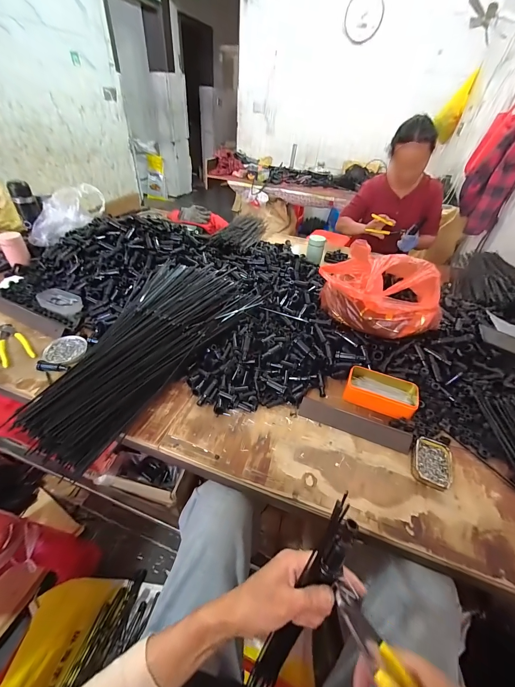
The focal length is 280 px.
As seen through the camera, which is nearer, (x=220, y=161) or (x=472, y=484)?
(x=472, y=484)

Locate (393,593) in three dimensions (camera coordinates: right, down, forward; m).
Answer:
(0.210, 0.386, 0.427)

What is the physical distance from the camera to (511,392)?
1.987ft

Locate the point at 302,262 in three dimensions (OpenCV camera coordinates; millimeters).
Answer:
(154, -279, 951)

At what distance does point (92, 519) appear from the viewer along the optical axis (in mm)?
1015

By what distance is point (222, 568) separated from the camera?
0.44 m

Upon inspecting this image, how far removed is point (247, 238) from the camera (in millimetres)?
1128

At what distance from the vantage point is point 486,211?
127.6cm

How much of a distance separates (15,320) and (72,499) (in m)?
0.76

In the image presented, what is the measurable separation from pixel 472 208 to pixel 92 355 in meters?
1.68

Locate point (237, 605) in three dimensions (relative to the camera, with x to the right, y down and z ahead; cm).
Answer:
(-2.2, 28.9, 30.5)

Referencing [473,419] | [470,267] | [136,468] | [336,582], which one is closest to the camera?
[336,582]

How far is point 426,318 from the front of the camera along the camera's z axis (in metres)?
0.59

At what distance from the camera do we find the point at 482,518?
449mm

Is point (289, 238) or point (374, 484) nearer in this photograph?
point (374, 484)

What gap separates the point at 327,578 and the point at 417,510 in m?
0.26

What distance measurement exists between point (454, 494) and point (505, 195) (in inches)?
54.95

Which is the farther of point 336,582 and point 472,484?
point 472,484

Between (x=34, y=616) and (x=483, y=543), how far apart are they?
3.424ft

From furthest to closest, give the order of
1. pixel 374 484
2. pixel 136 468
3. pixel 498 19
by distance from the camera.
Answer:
1. pixel 498 19
2. pixel 136 468
3. pixel 374 484

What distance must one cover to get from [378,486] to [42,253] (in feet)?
3.82

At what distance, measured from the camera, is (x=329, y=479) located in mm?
482

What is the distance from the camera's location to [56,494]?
1.07 m
